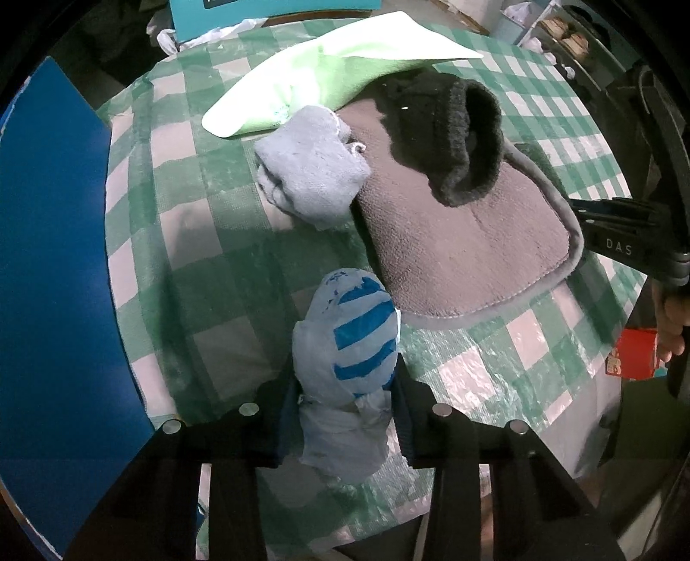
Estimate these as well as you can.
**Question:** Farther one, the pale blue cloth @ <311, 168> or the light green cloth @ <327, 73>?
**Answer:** the light green cloth

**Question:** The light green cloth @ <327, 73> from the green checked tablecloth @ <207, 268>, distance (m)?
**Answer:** about 0.137 meters

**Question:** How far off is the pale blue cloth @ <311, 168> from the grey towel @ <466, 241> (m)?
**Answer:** about 0.075 meters

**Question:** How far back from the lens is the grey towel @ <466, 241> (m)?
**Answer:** about 0.108 meters

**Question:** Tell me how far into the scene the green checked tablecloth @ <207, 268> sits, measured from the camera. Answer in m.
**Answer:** about 0.122 meters

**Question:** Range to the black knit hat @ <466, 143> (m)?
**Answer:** about 0.089 meters

